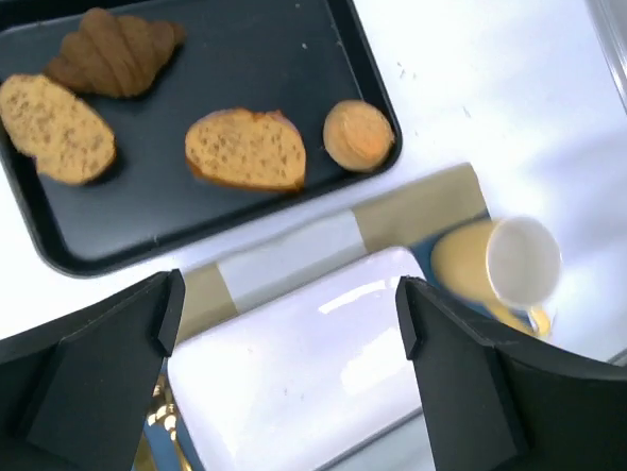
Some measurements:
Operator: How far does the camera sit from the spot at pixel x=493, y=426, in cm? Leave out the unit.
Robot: 7.9
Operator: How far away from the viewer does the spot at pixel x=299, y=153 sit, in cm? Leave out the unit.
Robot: 38.6
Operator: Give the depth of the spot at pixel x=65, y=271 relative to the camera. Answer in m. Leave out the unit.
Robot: 0.320
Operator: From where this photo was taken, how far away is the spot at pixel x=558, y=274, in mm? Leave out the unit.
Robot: 365
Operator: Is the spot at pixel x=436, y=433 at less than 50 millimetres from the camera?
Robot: no
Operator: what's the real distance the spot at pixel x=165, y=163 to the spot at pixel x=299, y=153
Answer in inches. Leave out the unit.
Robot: 4.8
